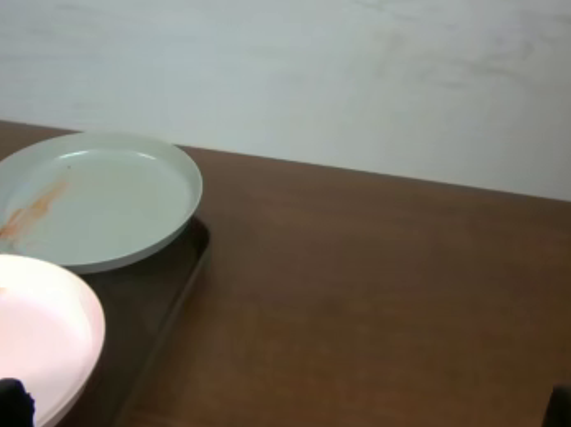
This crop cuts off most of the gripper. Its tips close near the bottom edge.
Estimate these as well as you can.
Do you know how far the fingertips are from the plate at <86, 199>?
Options: 0.305 metres | 0.449 metres
0.449 metres
